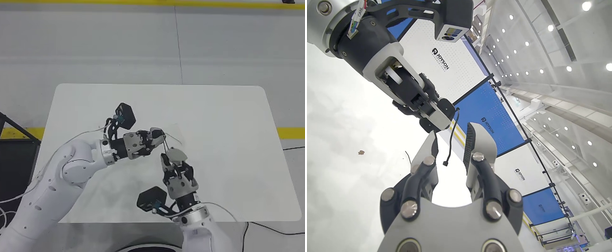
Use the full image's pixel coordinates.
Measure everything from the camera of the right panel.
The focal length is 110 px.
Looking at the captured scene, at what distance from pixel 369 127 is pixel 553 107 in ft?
21.027

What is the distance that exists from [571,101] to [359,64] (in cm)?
568.2

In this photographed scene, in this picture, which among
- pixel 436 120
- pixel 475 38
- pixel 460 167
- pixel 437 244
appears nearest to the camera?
pixel 437 244

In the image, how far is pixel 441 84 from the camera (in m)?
2.008

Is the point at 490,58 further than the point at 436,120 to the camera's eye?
Yes

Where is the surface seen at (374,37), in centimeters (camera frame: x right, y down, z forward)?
(-7.8, -9.0, 10.9)

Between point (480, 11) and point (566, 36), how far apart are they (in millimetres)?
3162

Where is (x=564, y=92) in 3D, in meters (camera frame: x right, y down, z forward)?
(4.277, -1.323, 4.127)

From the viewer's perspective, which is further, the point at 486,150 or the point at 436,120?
the point at 436,120

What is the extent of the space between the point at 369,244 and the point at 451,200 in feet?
0.939

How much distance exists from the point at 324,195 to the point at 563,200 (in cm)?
637.1

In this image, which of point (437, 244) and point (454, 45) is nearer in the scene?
point (437, 244)

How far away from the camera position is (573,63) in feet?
11.265

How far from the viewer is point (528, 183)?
2.691 metres

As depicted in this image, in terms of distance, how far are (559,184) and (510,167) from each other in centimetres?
370.6

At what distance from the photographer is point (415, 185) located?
6.9 centimetres

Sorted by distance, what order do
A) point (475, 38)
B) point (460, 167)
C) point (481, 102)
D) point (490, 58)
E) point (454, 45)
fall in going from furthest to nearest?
point (490, 58) → point (475, 38) → point (481, 102) → point (454, 45) → point (460, 167)

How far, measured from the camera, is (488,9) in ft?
14.006

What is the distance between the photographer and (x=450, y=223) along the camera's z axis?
0.179 ft

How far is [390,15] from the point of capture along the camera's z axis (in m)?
0.123

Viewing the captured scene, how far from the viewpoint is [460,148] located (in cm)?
229.7

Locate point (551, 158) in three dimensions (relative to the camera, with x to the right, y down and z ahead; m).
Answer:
(4.397, 1.395, 4.952)

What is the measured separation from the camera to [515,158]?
2.559 metres
